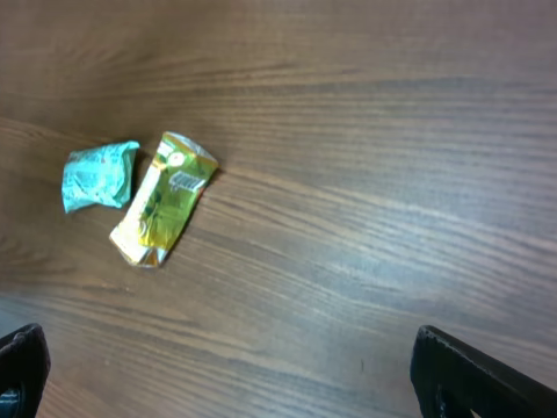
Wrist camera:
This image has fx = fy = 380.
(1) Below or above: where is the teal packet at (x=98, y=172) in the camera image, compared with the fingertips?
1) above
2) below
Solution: 1
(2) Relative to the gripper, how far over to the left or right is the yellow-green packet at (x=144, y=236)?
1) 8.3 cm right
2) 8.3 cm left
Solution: 2
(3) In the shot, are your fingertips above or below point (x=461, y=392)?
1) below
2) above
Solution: 2
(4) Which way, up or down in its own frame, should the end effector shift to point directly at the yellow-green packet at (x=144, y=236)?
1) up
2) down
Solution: 2
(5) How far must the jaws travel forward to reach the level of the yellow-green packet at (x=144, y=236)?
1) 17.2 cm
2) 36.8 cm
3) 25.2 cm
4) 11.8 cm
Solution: 3
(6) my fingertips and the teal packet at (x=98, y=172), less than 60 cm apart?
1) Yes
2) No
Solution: 1
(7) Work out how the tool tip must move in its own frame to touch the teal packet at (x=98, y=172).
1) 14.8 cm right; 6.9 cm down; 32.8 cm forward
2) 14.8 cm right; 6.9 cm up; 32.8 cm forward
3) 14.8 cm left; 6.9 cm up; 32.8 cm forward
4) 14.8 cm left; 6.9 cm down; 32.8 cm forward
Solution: 4
